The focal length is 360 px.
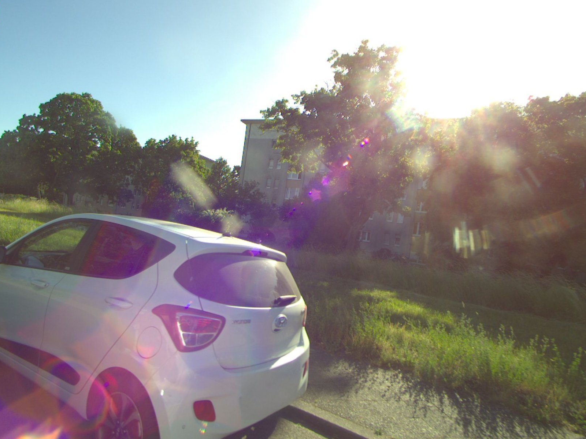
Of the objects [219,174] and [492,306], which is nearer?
[492,306]

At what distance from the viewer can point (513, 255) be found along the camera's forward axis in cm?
2167

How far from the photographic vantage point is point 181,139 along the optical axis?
179ft

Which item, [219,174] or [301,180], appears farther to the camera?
[219,174]

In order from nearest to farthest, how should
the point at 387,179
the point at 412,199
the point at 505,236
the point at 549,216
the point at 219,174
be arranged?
1. the point at 387,179
2. the point at 505,236
3. the point at 549,216
4. the point at 412,199
5. the point at 219,174

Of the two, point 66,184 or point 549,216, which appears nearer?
point 549,216

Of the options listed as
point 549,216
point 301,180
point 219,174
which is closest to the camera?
point 549,216

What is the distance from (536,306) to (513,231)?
1191cm

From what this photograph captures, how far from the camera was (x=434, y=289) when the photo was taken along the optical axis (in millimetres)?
12217

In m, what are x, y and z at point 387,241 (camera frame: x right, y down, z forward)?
(11.22, 2.62, 43.73)

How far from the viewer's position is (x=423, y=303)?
33.4ft

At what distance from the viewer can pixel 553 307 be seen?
425 inches

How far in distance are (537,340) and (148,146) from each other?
56556mm

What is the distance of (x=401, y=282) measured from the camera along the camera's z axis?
498 inches

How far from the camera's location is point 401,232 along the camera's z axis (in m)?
43.1

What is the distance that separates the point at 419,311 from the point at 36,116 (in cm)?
5760

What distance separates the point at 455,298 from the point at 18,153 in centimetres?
5755

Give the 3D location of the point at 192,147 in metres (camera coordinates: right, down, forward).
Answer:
(-15.23, -10.48, 54.07)

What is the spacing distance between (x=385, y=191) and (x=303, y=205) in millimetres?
15306

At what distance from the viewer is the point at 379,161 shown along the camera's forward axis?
17516mm

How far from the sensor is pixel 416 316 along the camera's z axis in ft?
25.3

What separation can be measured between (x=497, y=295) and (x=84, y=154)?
49448 mm

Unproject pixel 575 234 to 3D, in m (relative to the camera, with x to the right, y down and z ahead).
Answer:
(18.58, 0.97, 24.84)
